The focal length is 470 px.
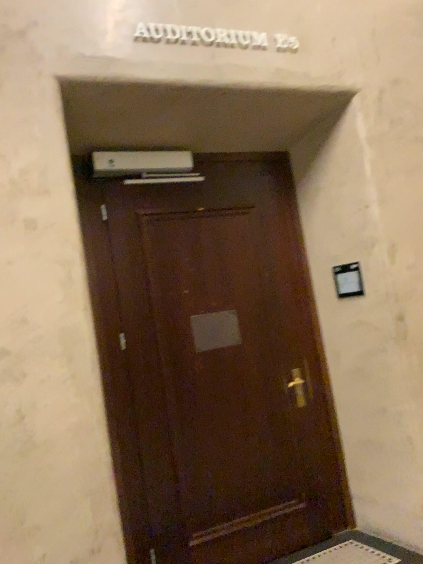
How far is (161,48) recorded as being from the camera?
232 centimetres

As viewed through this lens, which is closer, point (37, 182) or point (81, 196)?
point (37, 182)

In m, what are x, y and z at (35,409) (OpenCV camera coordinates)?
(-0.72, 0.53, 1.93)

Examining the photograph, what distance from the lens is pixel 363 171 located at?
276cm

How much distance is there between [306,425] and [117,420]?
4.02 ft

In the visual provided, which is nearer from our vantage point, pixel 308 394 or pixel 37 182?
pixel 37 182

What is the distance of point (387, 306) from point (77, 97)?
201cm

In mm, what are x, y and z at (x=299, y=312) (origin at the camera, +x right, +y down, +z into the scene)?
(579, 215, 3139)

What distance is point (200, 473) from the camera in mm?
2758

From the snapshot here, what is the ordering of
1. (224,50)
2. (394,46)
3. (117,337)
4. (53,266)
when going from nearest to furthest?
(53,266)
(224,50)
(117,337)
(394,46)

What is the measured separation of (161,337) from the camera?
9.06 ft

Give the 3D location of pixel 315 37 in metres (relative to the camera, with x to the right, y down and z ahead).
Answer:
(0.58, -1.38, 2.69)

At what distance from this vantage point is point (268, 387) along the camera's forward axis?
2.98 m

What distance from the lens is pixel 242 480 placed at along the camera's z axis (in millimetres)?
2848

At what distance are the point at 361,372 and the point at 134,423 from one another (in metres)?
1.40

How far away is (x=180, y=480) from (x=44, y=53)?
7.59ft

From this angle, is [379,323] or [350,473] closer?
[379,323]

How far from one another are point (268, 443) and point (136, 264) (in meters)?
1.37

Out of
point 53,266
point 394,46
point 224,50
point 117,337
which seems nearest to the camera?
point 53,266

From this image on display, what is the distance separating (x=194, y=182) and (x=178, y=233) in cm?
34

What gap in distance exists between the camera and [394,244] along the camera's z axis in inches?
108

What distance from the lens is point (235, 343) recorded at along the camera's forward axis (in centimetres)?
293

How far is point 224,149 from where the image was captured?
303cm
